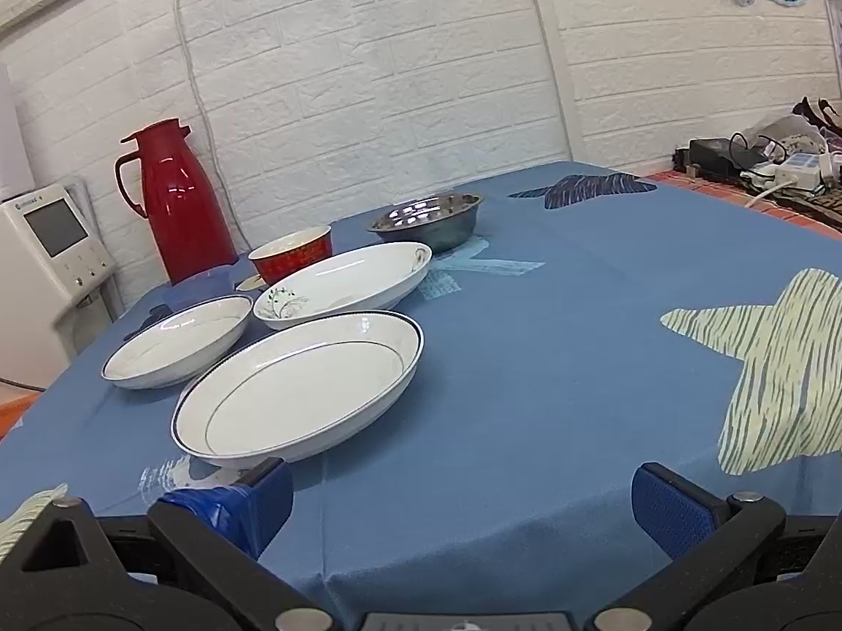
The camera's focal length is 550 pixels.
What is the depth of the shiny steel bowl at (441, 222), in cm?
61.7
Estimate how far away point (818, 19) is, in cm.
102.6
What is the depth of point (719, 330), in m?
0.322
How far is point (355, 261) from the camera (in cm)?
57.9
